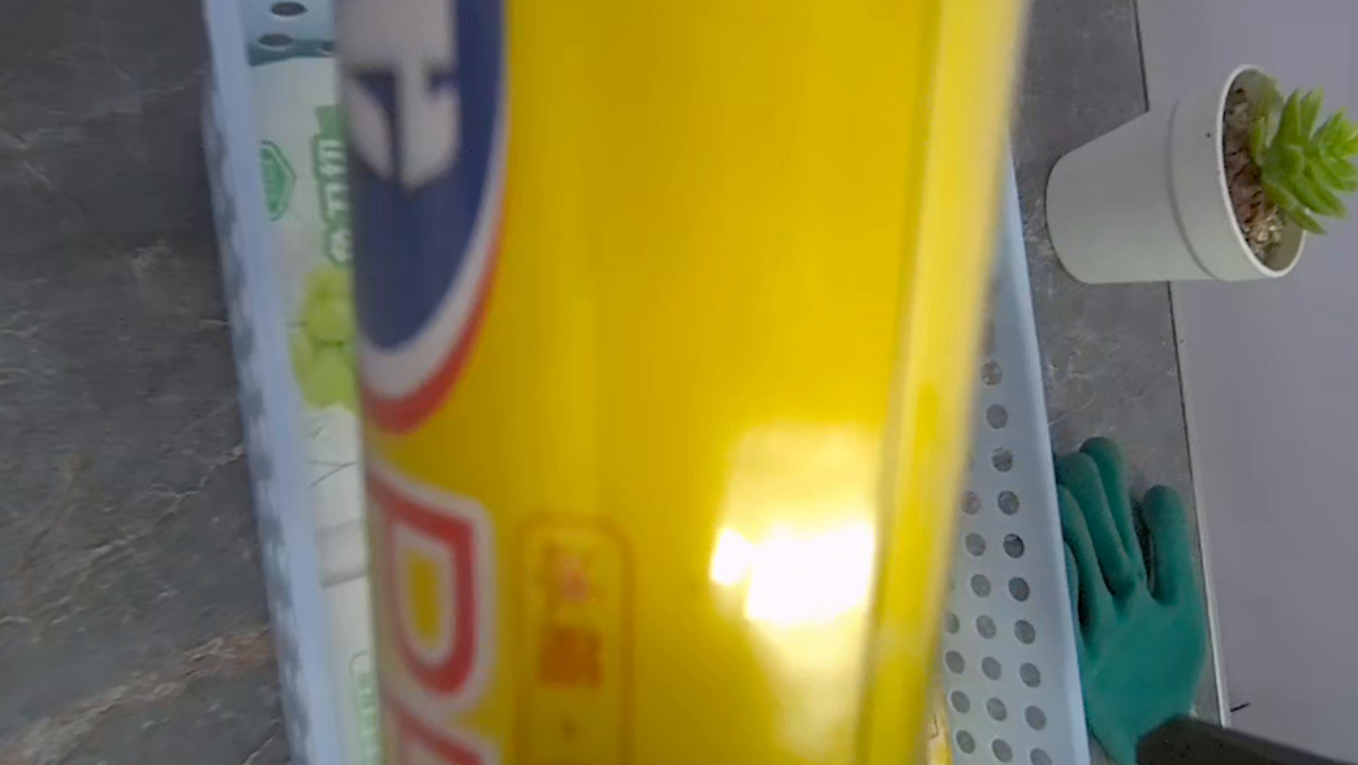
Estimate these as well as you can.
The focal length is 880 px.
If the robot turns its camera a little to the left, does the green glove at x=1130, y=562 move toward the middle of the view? No.
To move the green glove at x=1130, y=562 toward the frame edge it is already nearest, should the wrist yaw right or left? Left.
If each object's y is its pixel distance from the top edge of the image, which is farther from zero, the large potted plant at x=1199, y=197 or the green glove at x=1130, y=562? The green glove.
